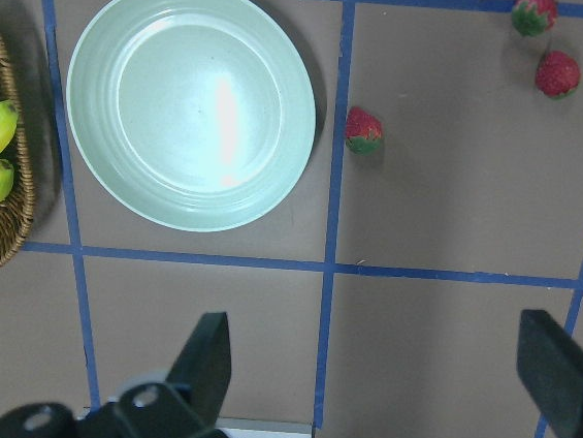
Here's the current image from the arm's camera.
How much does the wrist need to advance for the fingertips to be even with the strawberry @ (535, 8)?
8.7 in

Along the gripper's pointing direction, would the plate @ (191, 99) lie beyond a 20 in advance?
No

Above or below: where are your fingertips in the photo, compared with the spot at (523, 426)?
Above

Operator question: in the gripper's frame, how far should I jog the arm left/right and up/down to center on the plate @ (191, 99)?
5.4 in to the left; 2.9 in up

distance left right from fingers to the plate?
5.4 in to the left

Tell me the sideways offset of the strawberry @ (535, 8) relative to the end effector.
4.9 in to the right

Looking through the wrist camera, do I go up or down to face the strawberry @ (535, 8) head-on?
Up

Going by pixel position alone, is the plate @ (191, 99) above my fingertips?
Yes

